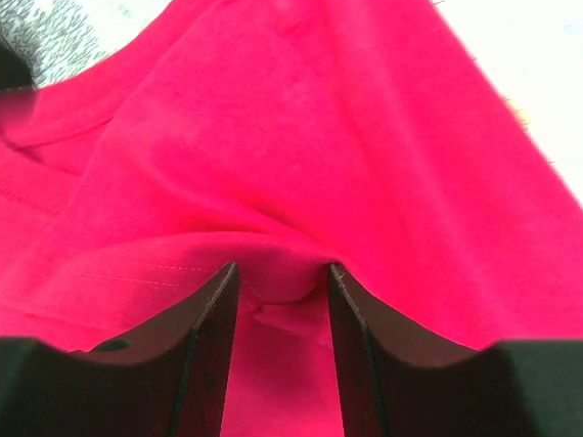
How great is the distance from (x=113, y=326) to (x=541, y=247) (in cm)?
18.4

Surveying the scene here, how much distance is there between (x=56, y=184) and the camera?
0.182m

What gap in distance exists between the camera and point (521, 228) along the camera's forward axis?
16.7 cm

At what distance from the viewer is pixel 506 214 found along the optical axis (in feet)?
0.549

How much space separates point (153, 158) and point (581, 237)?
0.595 ft

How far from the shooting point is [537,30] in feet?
0.578

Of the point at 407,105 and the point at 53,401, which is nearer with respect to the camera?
the point at 53,401

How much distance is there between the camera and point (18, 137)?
187mm

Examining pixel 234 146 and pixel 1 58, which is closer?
pixel 1 58

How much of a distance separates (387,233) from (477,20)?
0.104 meters

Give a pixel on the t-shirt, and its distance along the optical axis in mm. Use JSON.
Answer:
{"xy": [295, 102], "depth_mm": 175}

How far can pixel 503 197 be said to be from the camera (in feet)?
0.551

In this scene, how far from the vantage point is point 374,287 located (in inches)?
6.61

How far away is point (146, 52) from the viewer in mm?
187

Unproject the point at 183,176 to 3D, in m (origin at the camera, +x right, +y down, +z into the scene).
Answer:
(-0.047, -0.018, 0.174)

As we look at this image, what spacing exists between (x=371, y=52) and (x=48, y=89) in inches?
6.03

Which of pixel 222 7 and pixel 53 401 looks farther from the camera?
pixel 222 7

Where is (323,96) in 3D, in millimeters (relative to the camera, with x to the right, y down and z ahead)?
(14, -53, 174)
